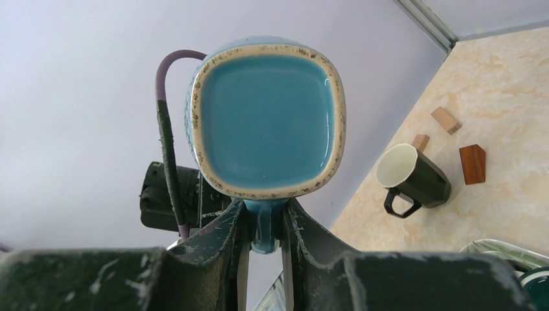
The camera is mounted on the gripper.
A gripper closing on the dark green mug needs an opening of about nine centimetres.
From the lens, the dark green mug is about forty-four centimetres away.
